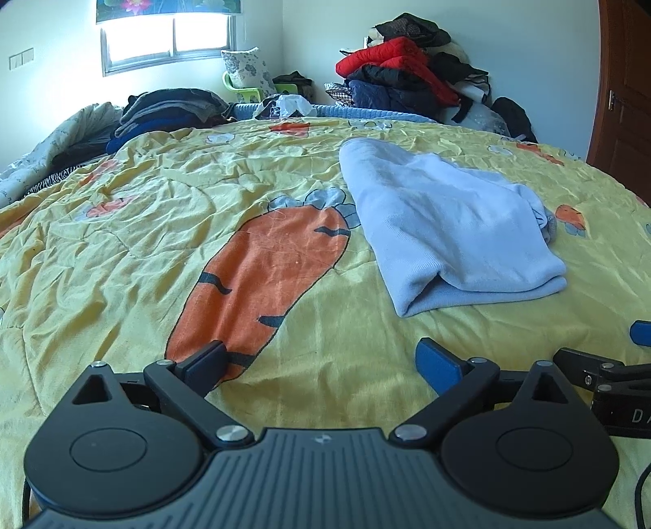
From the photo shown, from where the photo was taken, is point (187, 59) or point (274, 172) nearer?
point (274, 172)

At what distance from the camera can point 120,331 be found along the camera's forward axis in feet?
0.501

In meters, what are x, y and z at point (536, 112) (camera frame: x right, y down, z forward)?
(1.424, -1.047, 1.432)

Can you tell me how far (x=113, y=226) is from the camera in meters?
0.258

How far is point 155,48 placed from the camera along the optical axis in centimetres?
146.4

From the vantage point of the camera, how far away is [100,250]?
0.222 metres

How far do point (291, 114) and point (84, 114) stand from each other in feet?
2.503

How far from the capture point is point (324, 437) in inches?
2.25

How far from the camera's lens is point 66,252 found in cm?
22.3

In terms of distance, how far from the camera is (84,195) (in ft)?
1.055

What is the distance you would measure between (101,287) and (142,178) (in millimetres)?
259

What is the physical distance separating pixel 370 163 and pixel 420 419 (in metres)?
0.254

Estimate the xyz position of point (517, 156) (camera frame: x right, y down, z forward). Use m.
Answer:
(0.404, -0.236, 0.502)

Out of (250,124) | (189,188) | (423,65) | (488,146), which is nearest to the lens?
(189,188)

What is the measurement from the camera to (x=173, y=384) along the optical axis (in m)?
0.076

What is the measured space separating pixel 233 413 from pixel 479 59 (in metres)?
2.287

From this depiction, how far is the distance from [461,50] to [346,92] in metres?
0.922

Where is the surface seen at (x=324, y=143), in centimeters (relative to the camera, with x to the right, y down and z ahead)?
(0.5, -21.4, 48.2)

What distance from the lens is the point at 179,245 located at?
0.751 ft

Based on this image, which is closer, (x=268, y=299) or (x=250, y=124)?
(x=268, y=299)

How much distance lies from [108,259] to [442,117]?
174.4 cm

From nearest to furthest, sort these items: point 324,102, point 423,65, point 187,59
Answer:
point 423,65 → point 187,59 → point 324,102
